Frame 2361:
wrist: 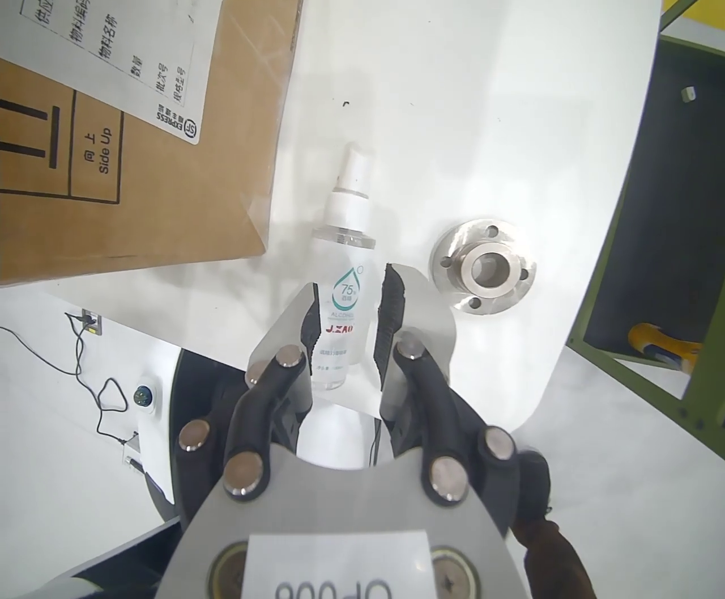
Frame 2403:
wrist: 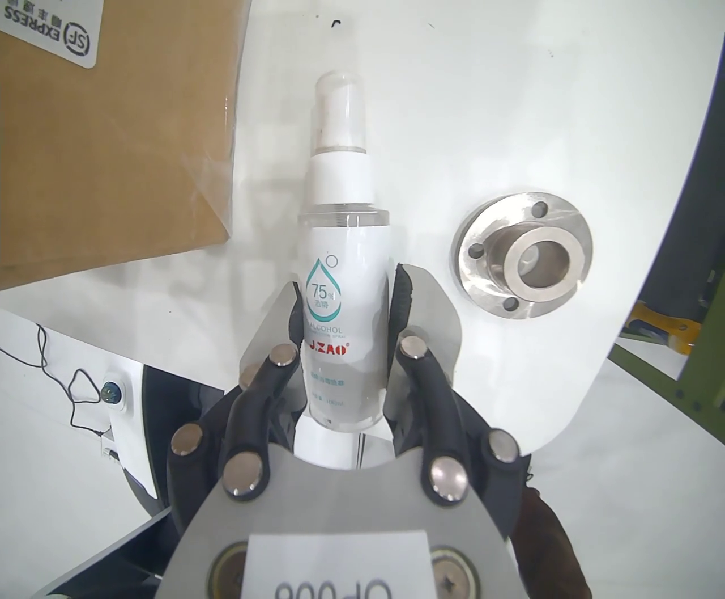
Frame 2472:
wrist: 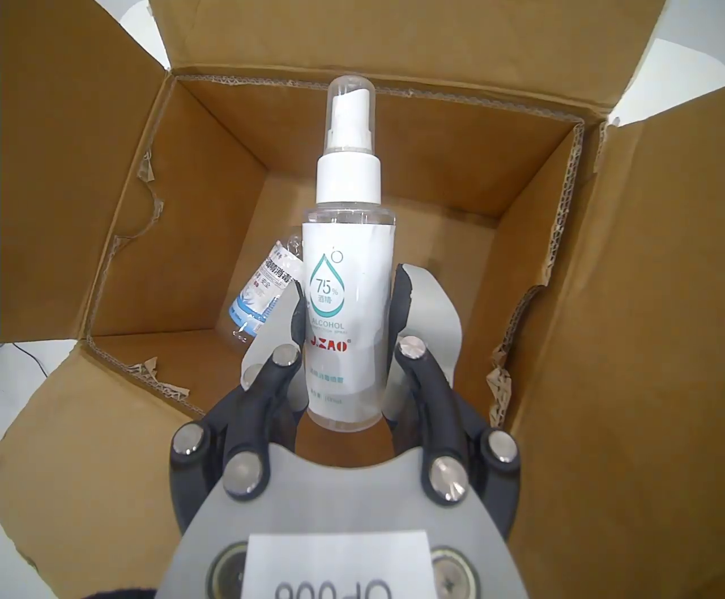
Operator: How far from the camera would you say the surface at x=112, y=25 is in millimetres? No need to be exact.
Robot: 160 mm
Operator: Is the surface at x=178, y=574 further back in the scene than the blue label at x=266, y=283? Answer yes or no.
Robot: No
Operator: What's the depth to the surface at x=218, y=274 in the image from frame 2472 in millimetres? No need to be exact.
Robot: 332 mm
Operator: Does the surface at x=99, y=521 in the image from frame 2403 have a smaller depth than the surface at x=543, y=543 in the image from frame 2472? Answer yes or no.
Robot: No
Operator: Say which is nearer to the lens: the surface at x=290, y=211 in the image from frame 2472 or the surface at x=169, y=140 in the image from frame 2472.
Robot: The surface at x=169, y=140 in the image from frame 2472
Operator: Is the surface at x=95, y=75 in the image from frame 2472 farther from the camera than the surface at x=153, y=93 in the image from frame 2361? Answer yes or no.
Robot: Yes
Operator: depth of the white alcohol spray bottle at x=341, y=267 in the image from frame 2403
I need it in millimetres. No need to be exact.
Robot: 101 mm
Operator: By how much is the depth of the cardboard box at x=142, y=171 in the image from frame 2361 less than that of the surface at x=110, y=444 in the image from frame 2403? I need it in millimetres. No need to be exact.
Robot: 900 mm
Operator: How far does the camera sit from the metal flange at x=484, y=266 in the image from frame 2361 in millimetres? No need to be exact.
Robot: 154 mm
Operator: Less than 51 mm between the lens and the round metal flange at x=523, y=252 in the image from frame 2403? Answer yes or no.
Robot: No
